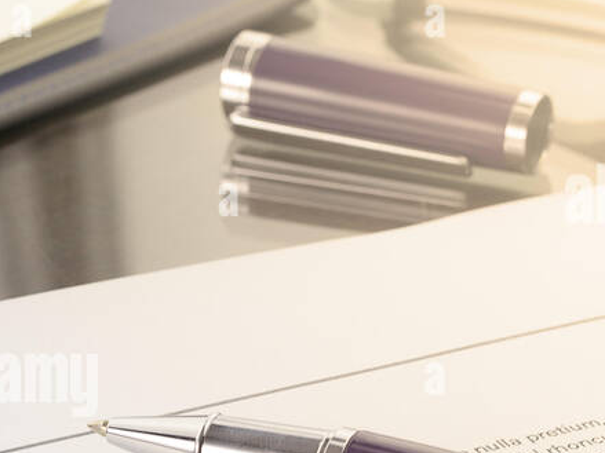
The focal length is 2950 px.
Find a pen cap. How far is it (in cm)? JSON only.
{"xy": [383, 102], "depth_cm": 48.2}
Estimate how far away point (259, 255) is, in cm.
46.2
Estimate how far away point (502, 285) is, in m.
0.448
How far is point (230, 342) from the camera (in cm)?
43.6
